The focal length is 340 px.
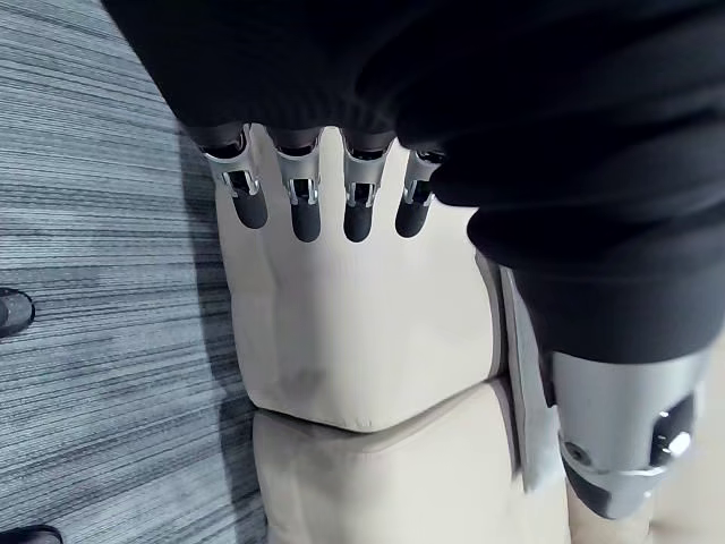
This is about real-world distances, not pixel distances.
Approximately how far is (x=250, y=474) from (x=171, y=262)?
39.9cm

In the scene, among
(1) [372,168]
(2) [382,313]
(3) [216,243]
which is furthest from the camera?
(3) [216,243]

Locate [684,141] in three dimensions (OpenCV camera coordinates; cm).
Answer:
(4.8, -2.2, 5.2)

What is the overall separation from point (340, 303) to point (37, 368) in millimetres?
410

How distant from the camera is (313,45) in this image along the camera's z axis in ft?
0.215

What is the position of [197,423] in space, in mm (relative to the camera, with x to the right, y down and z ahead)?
(-289, 233, 569)

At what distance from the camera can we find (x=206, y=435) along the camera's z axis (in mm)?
576

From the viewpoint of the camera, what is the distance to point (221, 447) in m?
0.591

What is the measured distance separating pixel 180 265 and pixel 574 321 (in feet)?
1.984

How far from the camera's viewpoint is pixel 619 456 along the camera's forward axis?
0.330ft

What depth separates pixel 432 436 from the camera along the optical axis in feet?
1.435

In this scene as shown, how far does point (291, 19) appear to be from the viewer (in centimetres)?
6.1

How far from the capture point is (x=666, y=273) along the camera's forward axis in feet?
0.208

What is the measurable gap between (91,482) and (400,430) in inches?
17.30

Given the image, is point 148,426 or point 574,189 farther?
point 148,426

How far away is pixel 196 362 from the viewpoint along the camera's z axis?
1.875 ft

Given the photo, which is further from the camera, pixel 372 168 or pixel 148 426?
pixel 148 426

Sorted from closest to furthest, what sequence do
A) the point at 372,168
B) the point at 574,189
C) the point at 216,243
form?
the point at 574,189 → the point at 372,168 → the point at 216,243

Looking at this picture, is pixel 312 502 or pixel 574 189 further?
pixel 312 502

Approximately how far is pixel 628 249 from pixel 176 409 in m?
0.640

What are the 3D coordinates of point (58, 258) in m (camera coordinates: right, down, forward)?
(-0.428, -0.032, 0.466)

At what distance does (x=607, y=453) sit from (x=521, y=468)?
547 millimetres

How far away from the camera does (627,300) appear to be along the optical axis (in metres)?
0.069
